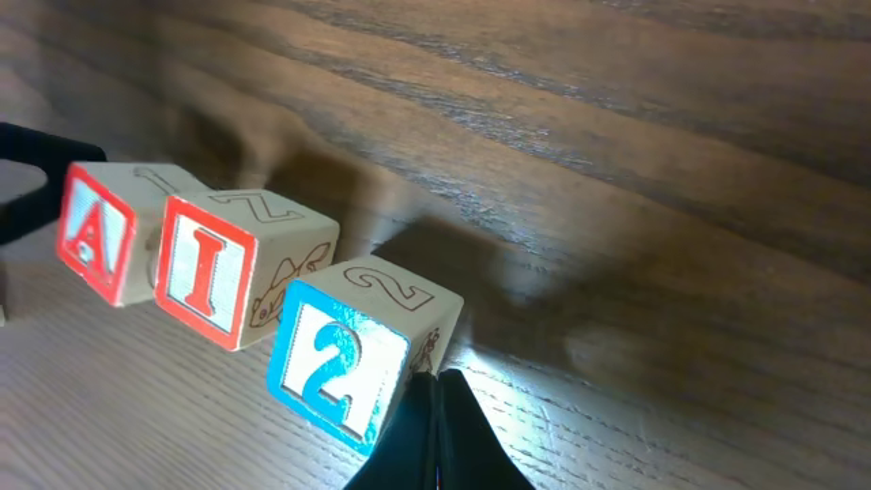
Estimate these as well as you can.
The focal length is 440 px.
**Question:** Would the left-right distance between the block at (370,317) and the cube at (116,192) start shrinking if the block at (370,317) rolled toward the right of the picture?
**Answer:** no

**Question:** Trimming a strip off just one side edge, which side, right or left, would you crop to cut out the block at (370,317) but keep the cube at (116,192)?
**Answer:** right

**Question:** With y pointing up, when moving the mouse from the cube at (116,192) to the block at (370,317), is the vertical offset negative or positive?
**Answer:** negative

